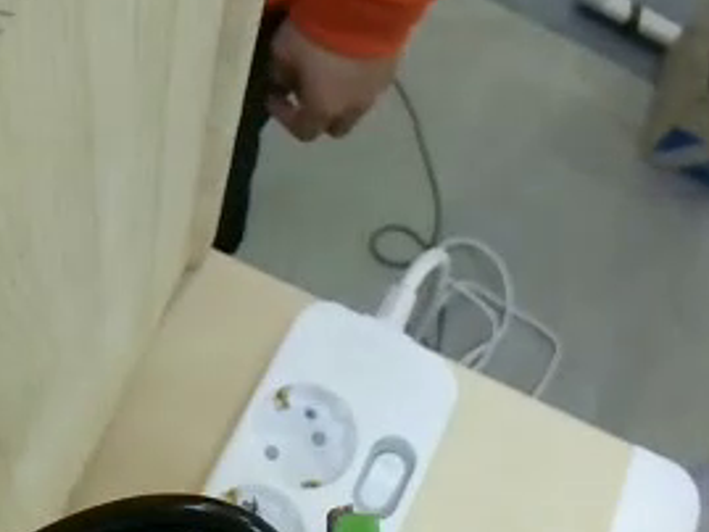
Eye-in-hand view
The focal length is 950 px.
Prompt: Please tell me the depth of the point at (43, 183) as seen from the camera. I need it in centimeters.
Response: Close to 15.3cm.

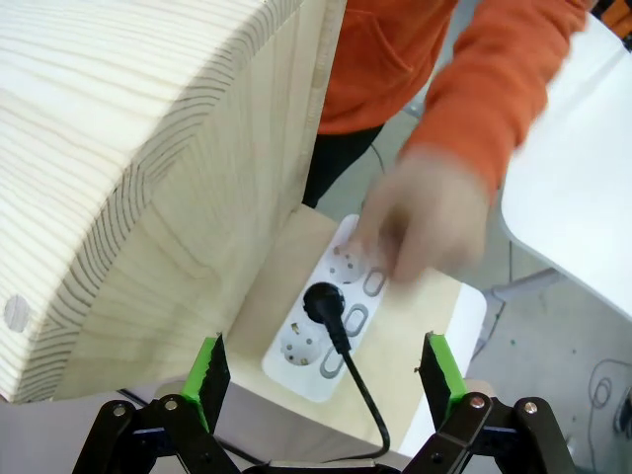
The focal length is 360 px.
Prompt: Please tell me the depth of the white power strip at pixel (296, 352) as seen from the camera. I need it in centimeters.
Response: Close to 30.4cm.

